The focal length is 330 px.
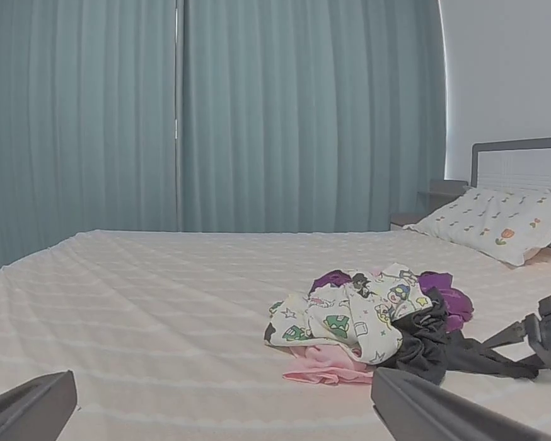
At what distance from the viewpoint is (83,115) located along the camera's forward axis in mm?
1671

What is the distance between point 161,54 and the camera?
167.2cm

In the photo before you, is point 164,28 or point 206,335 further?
point 164,28

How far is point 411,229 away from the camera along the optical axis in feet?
5.194

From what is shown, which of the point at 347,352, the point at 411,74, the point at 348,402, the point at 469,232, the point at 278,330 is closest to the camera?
the point at 348,402

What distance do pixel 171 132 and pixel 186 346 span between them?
1.482m

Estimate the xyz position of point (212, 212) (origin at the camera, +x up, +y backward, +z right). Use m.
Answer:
(0.047, -1.839, -0.359)

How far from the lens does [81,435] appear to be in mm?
281

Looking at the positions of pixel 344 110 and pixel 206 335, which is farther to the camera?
pixel 344 110

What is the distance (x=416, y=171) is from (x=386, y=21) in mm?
939

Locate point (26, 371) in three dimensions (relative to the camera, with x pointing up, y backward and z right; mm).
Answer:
(-225, -364, -354)

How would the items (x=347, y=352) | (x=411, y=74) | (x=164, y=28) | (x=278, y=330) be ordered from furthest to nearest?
(x=411, y=74) → (x=164, y=28) → (x=278, y=330) → (x=347, y=352)

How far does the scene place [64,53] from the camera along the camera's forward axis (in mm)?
1597

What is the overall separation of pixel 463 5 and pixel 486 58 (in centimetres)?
38.3

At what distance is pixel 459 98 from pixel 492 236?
1042 mm

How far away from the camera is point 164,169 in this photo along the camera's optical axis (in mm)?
1756

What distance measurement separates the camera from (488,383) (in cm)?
42.0

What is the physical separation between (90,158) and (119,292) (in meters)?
1.347

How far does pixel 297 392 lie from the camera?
417 millimetres

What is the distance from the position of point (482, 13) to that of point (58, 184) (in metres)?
2.595

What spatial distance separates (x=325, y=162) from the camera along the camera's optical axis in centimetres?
187.6

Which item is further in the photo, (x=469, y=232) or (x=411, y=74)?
(x=411, y=74)

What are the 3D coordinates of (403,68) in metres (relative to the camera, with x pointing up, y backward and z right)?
(0.912, -1.861, 0.804)
